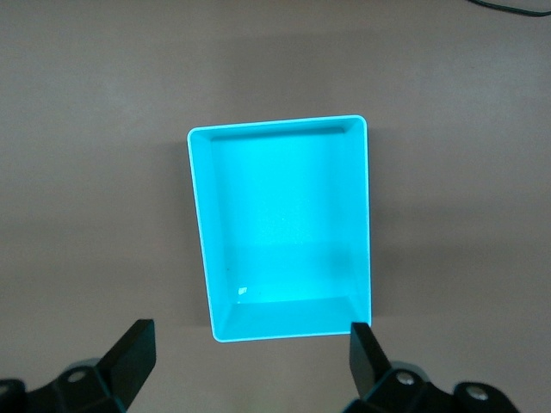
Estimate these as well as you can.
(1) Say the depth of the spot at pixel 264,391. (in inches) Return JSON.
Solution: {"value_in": 24.9}
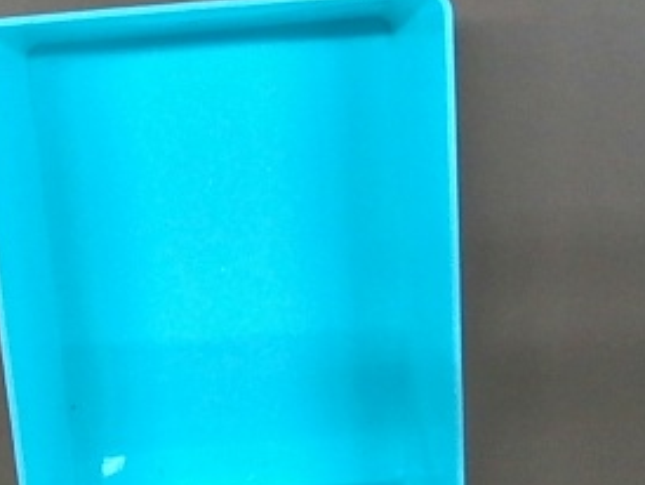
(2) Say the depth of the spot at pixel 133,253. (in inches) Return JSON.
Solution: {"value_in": 21.6}
